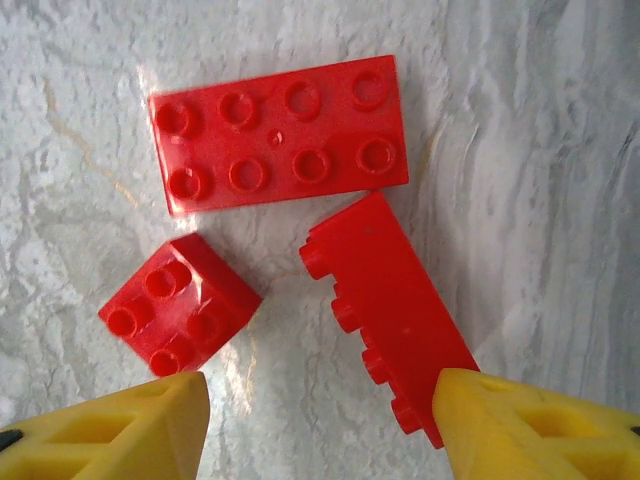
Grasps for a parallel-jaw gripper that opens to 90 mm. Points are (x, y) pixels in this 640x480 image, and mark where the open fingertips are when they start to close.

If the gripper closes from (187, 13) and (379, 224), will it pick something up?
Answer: No

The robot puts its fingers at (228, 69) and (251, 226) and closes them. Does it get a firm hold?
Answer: Yes

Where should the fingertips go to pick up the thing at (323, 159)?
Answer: [[148, 166], [424, 92]]

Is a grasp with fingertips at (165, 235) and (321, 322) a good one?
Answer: No

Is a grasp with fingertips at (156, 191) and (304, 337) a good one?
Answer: No

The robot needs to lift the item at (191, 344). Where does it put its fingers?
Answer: [[134, 357], [251, 244]]

